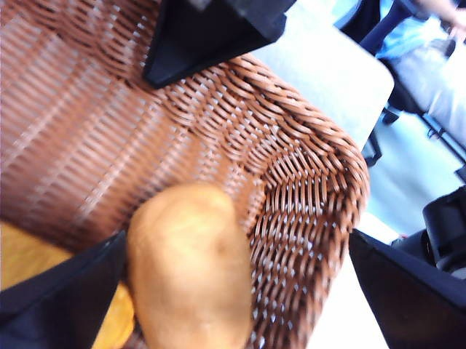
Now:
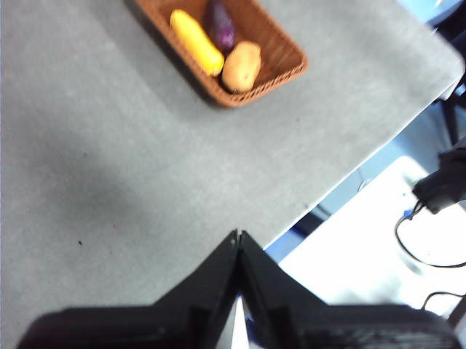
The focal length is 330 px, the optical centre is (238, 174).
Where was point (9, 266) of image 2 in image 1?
out of view
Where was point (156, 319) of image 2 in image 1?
on the gripper
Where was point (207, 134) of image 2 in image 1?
hidden
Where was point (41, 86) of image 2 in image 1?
out of view
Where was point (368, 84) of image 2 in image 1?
hidden
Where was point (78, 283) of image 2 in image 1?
out of view
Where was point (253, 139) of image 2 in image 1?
hidden
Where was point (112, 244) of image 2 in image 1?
out of view
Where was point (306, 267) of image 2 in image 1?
out of view
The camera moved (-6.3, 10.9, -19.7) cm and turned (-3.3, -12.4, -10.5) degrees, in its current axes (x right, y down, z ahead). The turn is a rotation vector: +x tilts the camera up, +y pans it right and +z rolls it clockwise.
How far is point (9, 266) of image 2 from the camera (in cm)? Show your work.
Match in image 1: out of view, so can't triangulate
Depth ≈ 37.6 cm
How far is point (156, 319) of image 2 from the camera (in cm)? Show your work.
Match in image 1: it moves with the camera, so can't triangulate
Depth ≈ 5.5 cm
